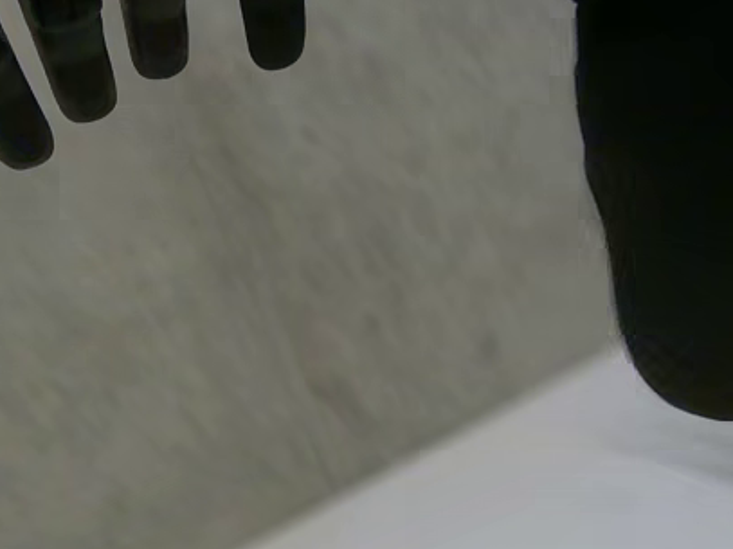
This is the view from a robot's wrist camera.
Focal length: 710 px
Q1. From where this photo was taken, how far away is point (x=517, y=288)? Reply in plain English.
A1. The distance between the lens and point (x=517, y=288) is 800 mm.

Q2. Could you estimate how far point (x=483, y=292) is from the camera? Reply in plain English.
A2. The estimated depth of point (x=483, y=292) from the camera is 784 mm.

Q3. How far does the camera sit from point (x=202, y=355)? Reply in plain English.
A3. Point (x=202, y=355) has a depth from the camera of 668 mm.

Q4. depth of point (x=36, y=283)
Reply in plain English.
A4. The camera sees point (x=36, y=283) at a depth of 613 mm.

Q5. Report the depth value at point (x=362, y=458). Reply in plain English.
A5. In camera coordinates, point (x=362, y=458) has a depth of 728 mm.

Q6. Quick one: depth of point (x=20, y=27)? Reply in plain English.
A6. The scene depth at point (x=20, y=27) is 611 mm.

